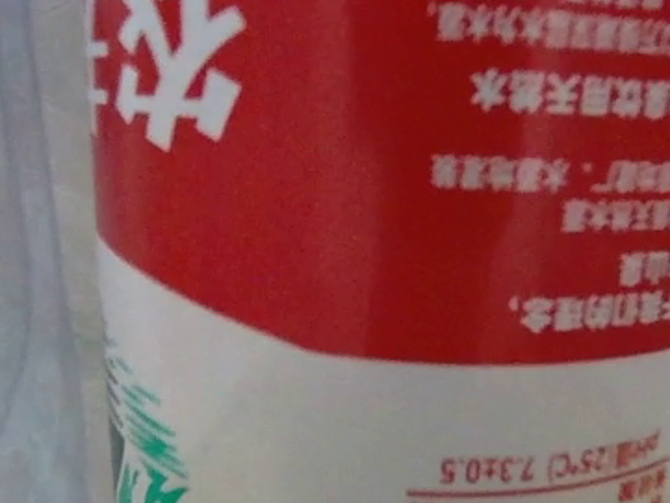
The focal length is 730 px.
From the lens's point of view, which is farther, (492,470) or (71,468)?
(71,468)

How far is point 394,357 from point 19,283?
0.09 metres

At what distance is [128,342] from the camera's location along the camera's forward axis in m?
0.06

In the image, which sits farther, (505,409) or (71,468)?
(71,468)

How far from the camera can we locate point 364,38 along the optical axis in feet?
0.15

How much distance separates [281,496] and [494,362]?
19mm

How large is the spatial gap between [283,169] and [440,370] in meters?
0.02

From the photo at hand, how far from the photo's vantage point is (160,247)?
5.6 centimetres

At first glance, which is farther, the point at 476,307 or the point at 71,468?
the point at 71,468

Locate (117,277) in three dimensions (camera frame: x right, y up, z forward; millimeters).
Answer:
(-18, -2, 62)

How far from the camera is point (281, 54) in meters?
0.05

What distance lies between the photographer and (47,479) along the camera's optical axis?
0.13m

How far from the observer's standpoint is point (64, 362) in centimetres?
12.4

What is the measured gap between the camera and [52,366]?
4.88 inches

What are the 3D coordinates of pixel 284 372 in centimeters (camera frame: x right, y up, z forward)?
(-0.3, -0.8, 5.1)

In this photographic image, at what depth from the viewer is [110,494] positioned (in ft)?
0.42

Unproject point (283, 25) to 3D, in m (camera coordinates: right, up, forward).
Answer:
(-0.003, 0.014, 0.047)

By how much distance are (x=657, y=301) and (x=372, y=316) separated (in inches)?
0.83

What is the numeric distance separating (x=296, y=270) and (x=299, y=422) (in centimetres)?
1.1

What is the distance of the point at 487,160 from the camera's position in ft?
0.15
